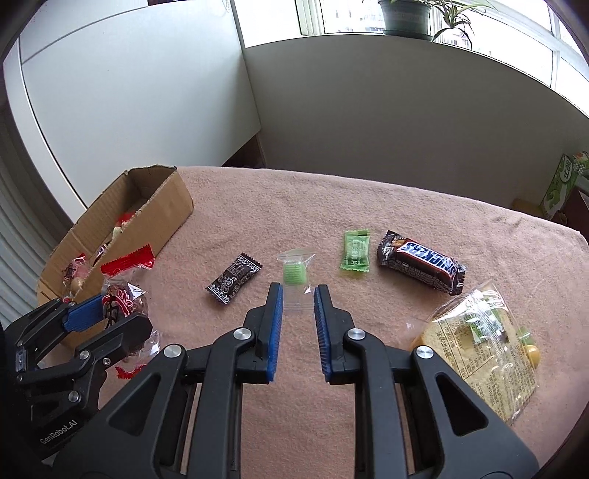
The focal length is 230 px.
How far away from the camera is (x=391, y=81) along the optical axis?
18.90 inches

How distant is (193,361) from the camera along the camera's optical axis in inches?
2.58

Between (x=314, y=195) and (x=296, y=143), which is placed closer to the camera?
(x=314, y=195)

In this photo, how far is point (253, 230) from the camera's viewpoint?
0.790 feet

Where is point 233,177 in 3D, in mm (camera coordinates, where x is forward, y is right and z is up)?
(316, -90, 80)

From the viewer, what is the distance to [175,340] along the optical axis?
165 mm

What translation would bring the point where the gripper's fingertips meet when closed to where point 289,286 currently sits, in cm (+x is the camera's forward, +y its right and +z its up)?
(0.6, -0.5, 0.4)

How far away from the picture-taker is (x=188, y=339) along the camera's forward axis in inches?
6.49

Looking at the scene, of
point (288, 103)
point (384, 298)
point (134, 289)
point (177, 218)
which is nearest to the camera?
point (134, 289)

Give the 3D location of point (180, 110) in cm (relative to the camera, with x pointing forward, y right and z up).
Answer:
(43.9, -27.9, 29.5)

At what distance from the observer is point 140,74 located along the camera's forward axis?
0.301 m

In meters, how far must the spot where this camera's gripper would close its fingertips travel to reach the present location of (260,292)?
0.071

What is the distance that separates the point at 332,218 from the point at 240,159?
0.690 metres

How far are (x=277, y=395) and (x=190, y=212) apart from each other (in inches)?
9.53

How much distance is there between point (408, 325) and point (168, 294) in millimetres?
224

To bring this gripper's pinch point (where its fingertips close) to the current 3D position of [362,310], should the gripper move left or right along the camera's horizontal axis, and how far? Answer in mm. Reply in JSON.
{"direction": "right", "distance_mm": 52}

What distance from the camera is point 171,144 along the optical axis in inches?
17.75

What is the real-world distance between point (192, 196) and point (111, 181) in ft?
0.708

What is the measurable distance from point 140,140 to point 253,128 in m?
0.438

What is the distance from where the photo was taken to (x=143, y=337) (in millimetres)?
101

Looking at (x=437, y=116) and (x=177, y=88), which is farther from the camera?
(x=437, y=116)

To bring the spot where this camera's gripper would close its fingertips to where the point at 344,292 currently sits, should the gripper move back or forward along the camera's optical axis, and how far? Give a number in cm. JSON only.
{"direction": "forward", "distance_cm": 5.0}

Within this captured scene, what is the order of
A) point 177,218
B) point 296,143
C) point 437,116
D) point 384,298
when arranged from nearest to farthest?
point 384,298
point 177,218
point 437,116
point 296,143

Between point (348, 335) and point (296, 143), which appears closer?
point (348, 335)

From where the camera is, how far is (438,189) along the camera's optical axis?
0.652 m

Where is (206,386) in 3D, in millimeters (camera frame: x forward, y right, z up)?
(52, -26, -45)

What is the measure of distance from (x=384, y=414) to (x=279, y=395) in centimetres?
11.4
